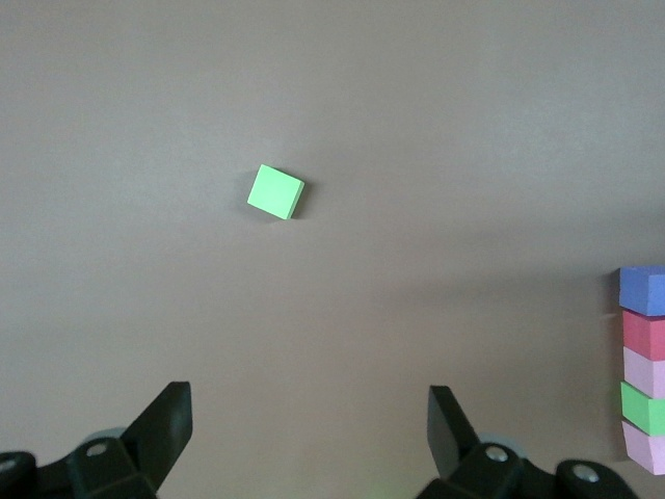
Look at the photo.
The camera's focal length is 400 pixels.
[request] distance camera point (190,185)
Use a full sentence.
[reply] In camera coordinates, point (190,185) has a depth of 62.5 centimeters.
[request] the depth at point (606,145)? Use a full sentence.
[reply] Point (606,145) appears at a camera distance of 60.7 centimeters.
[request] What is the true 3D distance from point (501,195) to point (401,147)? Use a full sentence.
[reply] As the crow flies, point (501,195) to point (401,147) is 17.2 centimeters.
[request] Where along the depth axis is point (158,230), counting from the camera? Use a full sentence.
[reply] The estimated depth of point (158,230) from the camera is 63.6 centimeters.
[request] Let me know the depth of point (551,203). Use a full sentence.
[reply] Measured from the camera, point (551,203) is 62.0 centimeters away.
